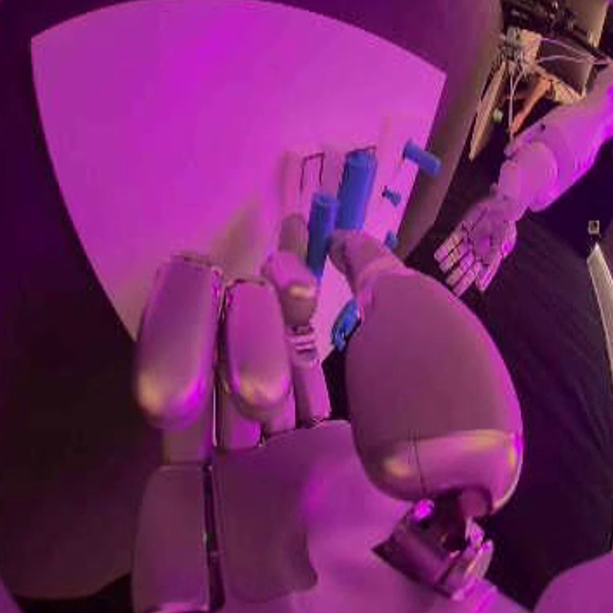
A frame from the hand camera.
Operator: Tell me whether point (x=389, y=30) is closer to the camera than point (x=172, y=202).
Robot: no
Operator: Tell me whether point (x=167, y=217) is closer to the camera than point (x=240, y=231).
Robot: yes
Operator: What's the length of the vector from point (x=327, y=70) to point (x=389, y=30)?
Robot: 77 mm
